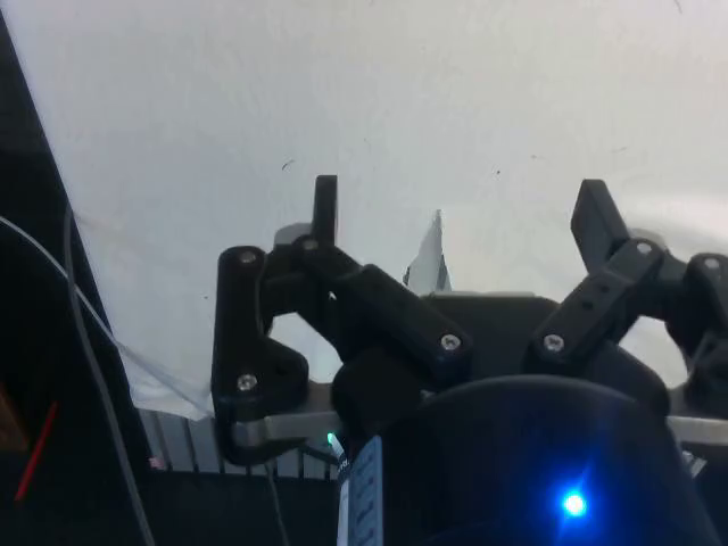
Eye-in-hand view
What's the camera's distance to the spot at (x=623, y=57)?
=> Roughly 56.1 centimeters.
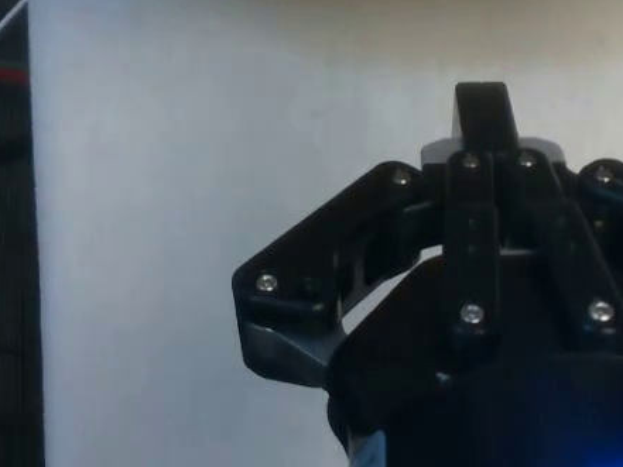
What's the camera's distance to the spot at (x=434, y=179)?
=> Roughly 19.5 centimeters.
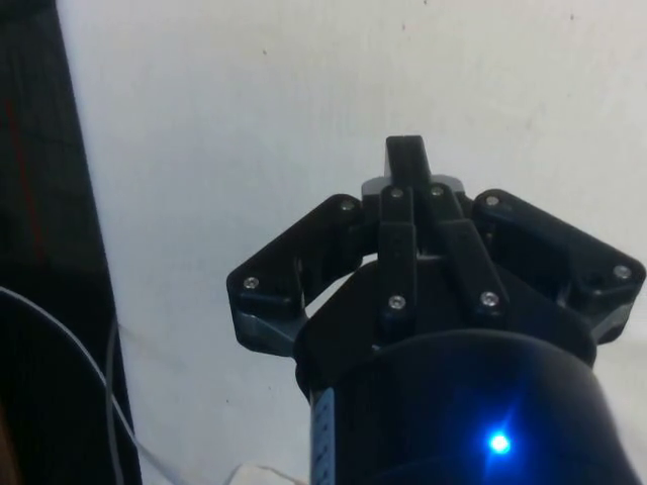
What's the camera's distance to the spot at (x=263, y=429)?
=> Roughly 74.0 centimeters.
